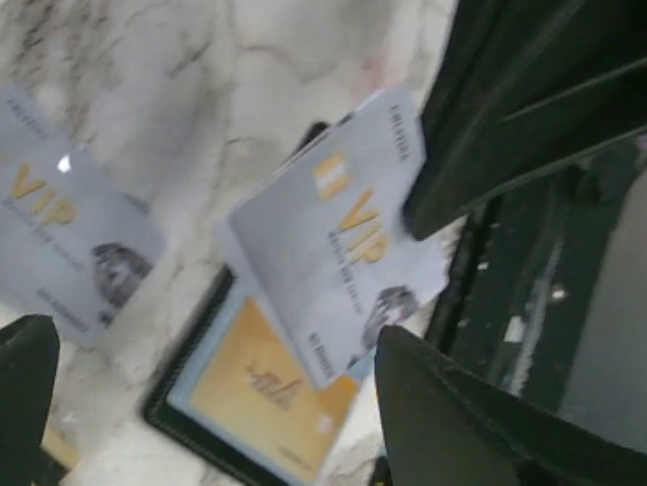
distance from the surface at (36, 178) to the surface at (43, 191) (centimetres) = 0.5
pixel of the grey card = (347, 257)
